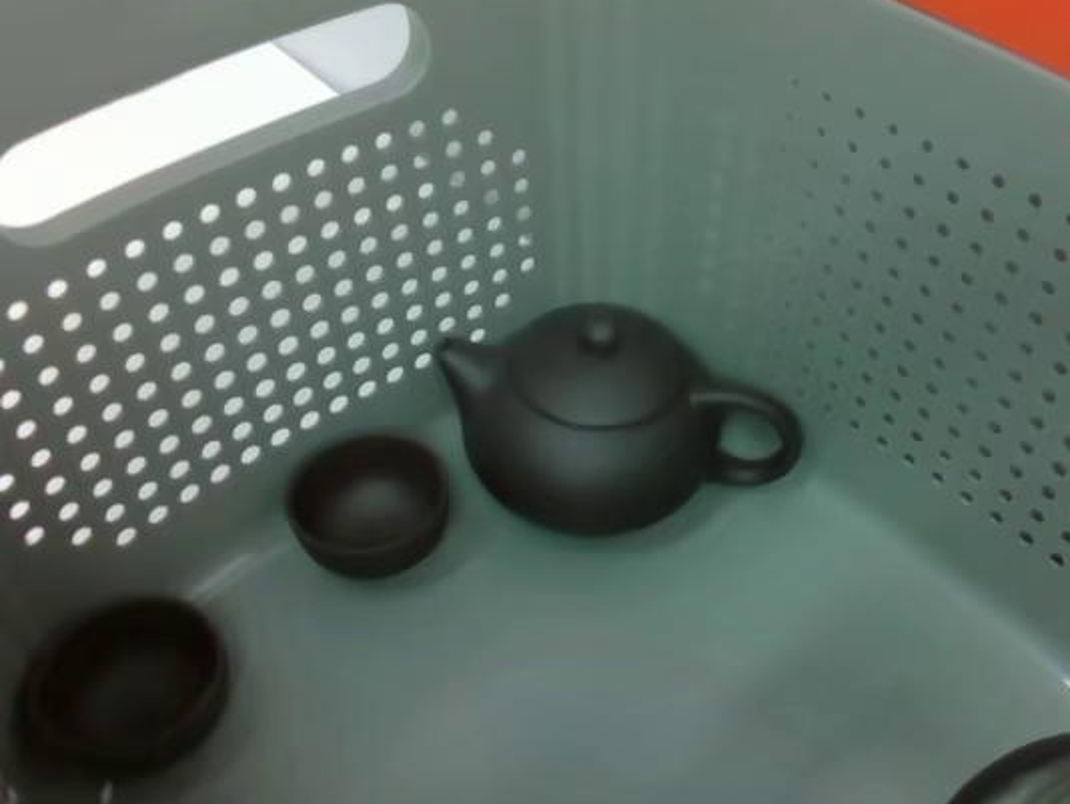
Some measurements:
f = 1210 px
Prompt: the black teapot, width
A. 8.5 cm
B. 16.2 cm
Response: A

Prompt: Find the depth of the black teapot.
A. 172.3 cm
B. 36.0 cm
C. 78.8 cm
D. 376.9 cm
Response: B

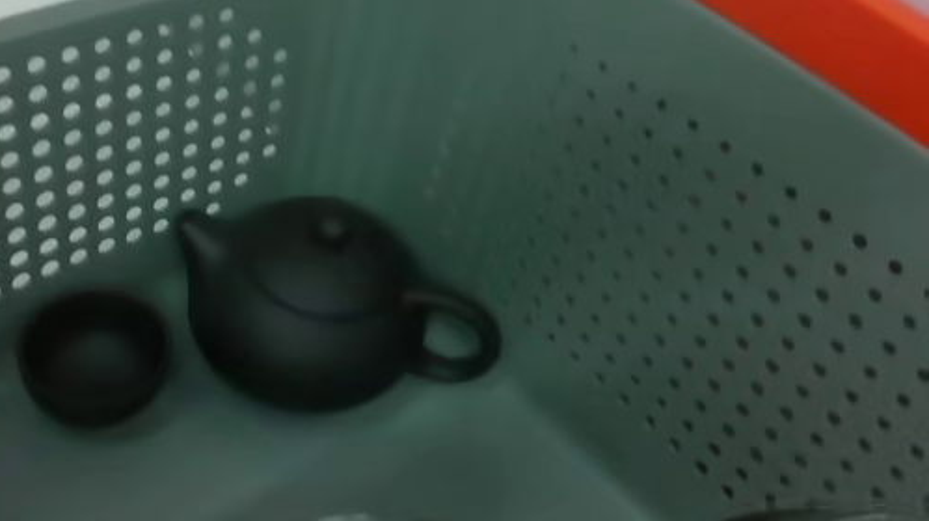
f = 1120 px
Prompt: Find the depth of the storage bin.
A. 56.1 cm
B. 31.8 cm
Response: B

